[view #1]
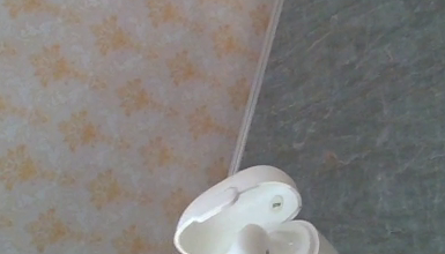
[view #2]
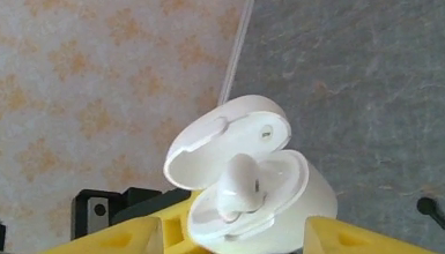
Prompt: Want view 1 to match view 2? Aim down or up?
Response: down

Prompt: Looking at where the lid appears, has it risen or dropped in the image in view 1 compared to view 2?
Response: dropped

